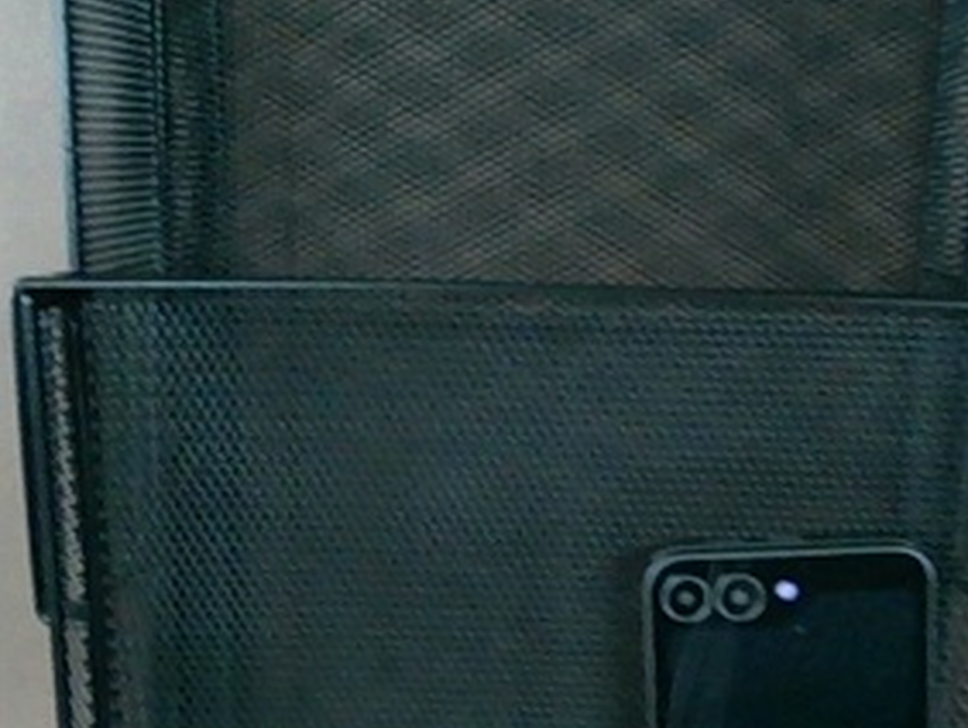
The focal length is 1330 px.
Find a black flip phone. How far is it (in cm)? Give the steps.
Position in the image: (791, 650)
Endpoints: (652, 703), (930, 698)
Span in pixels = √((930 - 652)² + (703 - 698)²) = 278 px
Real span ≈ 7.0 cm
Depth = focal length × real span / span in pixels = 1330 × 7.0 / 278 = 33.5 cm
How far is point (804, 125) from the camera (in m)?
0.438
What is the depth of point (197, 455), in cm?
45.0
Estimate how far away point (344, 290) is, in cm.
29.7
